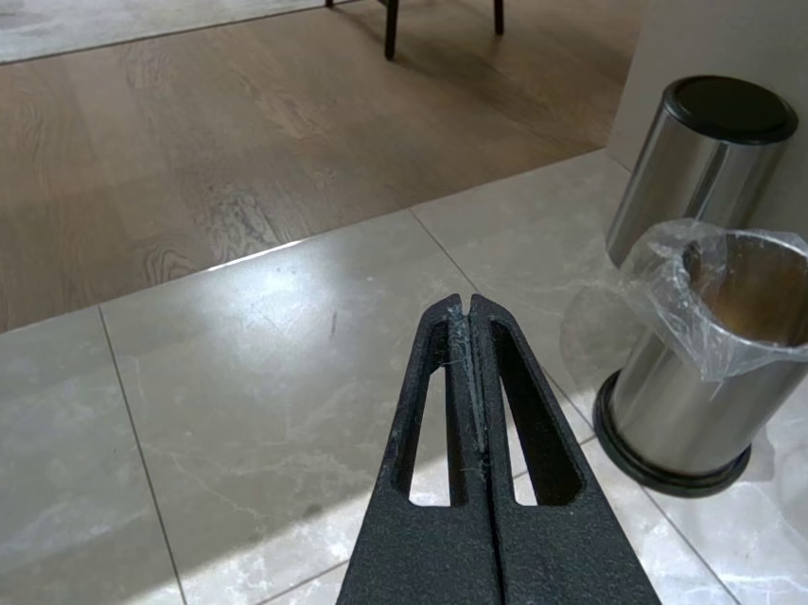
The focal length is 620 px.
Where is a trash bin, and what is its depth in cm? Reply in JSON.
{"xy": [729, 291], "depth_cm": 79.8}
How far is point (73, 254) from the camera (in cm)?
115.0
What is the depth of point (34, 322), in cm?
103.5
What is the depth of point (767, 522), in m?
0.84
